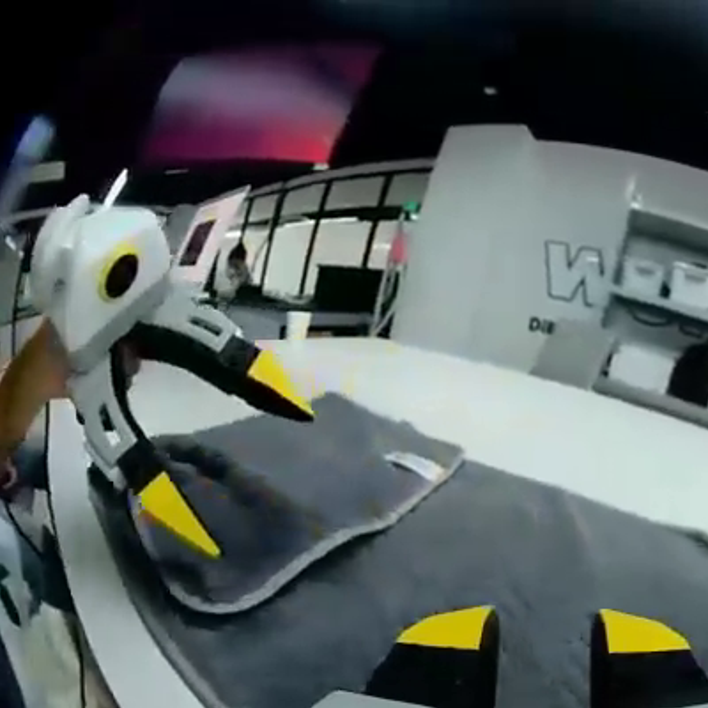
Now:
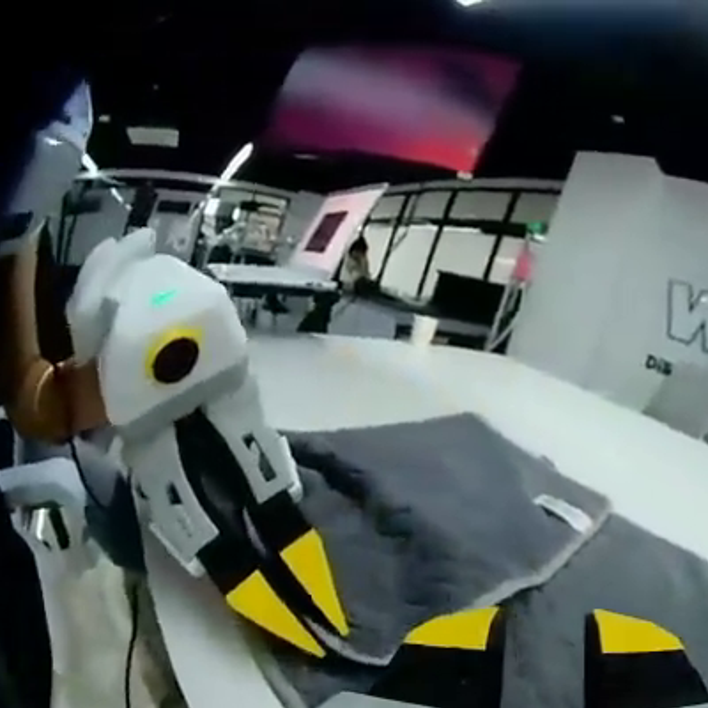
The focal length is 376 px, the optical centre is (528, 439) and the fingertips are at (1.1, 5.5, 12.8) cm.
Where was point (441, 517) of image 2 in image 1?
[291, 483]
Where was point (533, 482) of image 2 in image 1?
[386, 442]
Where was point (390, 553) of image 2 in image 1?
[244, 518]
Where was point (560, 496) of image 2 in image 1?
[411, 451]
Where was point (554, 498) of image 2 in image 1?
[405, 453]
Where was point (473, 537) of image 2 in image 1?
[319, 496]
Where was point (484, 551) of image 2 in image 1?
[326, 506]
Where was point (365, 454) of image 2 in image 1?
[227, 441]
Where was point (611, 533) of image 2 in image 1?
[464, 478]
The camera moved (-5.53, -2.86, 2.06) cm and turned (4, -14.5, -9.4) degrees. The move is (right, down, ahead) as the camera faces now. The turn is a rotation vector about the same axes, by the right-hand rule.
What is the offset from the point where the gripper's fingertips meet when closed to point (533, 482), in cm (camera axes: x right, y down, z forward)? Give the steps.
In image 1: (386, 442)
Lens distortion: too large to triangulate
Depth ≈ 36.4 cm
Right of the camera = (x − centre x) × depth ÷ focal length = (533 − 528) × 36.4 ÷ 376 = 0.5 cm
Down from the camera = (y − centre y) × depth ÷ focal length = (482 − 439) × 36.4 ÷ 376 = 4.2 cm
Offset = (right, down, depth) − fingertips = (0.5, 4.2, 36.4) − (1.1, 5.5, 12.8) = (-0.6, -1.3, 23.6) cm
Between the fingers? no
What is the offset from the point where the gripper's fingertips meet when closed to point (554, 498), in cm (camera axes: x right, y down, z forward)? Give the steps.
In image 1: (405, 453)
Lens distortion: too large to triangulate
Depth ≈ 35.0 cm
Right of the camera = (x − centre x) × depth ÷ focal length = (554 − 528) × 35.0 ÷ 376 = 2.4 cm
Down from the camera = (y − centre y) × depth ÷ focal length = (498 − 439) × 35.0 ÷ 376 = 5.5 cm
Offset = (right, down, depth) − fingertips = (2.4, 5.5, 35.0) − (1.1, 5.5, 12.8) = (1.3, 0.0, 22.2) cm
Between the fingers? no
